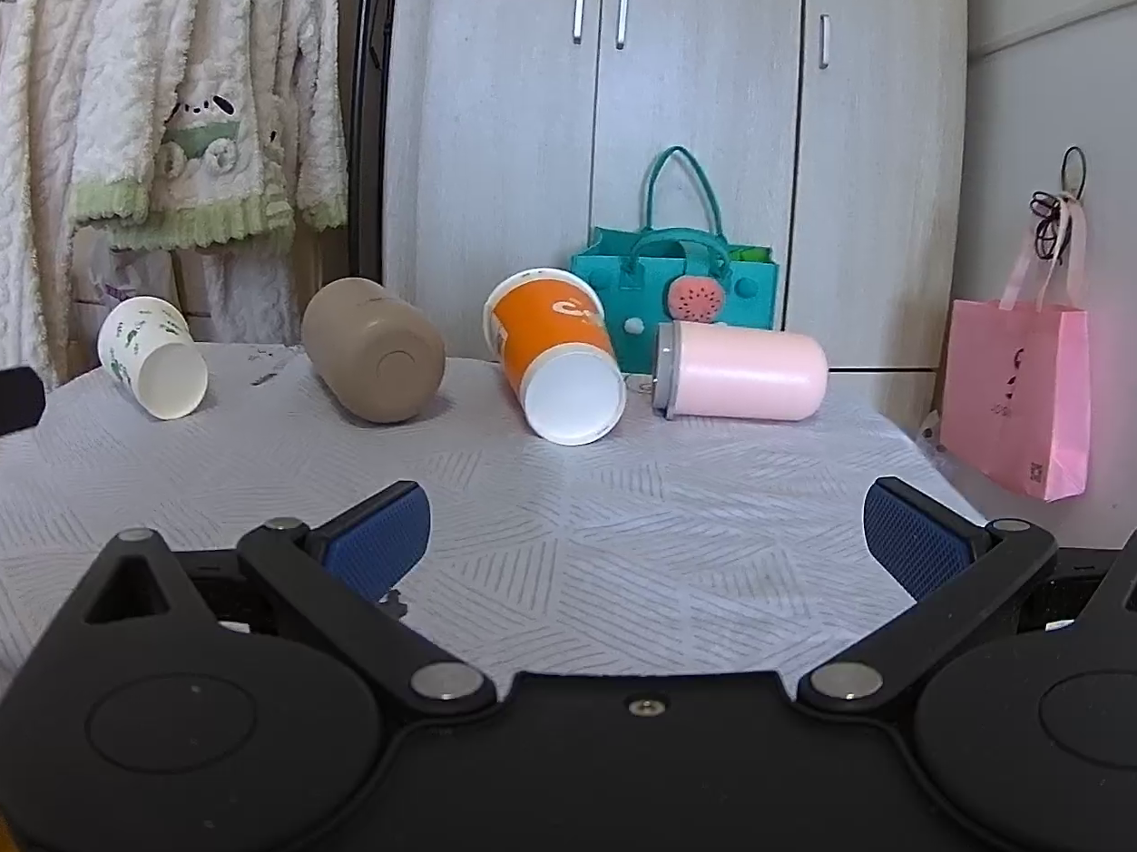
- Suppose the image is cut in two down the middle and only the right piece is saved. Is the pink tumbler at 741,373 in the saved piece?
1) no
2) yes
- 2
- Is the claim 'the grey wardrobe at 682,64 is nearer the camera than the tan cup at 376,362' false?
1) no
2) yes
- 2
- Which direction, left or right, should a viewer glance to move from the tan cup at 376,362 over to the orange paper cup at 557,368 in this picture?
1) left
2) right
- 2
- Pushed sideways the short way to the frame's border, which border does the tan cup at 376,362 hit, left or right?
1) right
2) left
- 2
